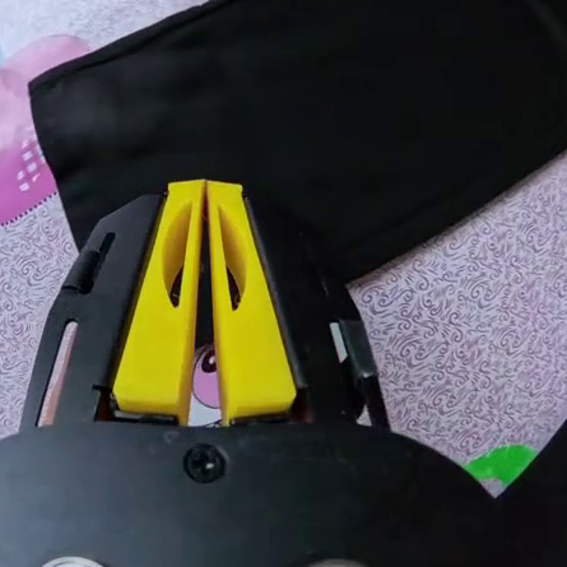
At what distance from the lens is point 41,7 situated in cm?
22.4

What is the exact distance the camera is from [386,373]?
260 mm

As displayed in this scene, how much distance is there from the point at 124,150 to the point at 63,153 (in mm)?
53

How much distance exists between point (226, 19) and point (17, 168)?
21.7cm

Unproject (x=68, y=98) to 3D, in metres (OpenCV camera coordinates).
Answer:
(-0.171, -0.140, 0.223)

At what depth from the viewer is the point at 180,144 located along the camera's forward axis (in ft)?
0.767

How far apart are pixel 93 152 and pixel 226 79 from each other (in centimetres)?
11.5

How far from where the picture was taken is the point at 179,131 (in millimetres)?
232

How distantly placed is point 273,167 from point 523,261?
0.216 metres

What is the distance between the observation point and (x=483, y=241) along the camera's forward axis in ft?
0.855

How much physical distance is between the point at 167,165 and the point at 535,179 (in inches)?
11.93

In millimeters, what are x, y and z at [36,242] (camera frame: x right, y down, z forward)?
(-193, -23, 239)

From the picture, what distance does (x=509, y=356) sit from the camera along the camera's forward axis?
0.266m

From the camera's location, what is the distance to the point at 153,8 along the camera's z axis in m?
0.234

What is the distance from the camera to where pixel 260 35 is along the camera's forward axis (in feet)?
0.756

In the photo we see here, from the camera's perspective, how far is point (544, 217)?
0.865ft

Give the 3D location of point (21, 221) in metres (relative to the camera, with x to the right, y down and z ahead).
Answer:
(-0.210, -0.040, 0.237)

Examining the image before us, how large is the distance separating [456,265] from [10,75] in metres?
0.419
